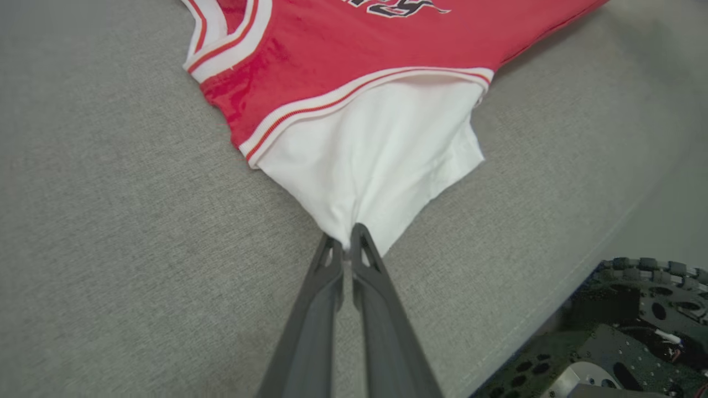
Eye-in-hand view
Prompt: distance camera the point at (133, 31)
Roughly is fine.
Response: Approx. 20 centimeters

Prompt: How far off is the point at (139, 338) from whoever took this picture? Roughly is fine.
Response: Approx. 13 centimeters

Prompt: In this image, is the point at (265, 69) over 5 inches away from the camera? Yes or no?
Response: Yes

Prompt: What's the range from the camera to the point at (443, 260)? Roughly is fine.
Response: Approx. 16 centimeters

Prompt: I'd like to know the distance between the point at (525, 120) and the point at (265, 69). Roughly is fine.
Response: Approx. 20 centimeters

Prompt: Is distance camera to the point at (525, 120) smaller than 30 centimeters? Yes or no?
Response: Yes

